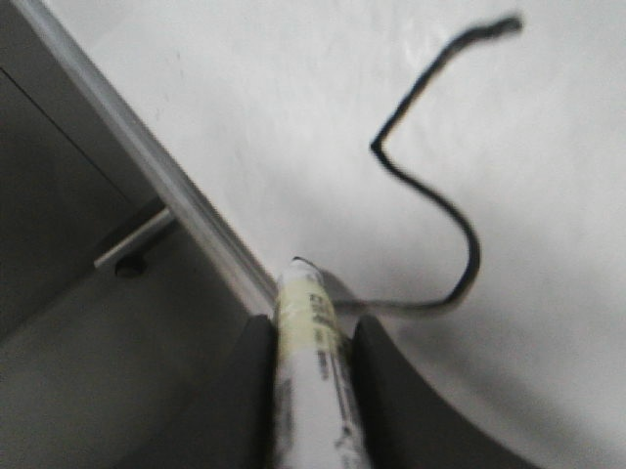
What's the distance from my viewpoint to the spot at (97, 82)?
=> 0.279 m
What's the distance from my viewpoint to the spot at (496, 149)?
=> 0.131 m
What's the distance from my viewpoint to the spot at (316, 311)?
=> 0.110 m
What's the distance from my viewpoint to the spot at (234, 293)?
=> 0.210 m
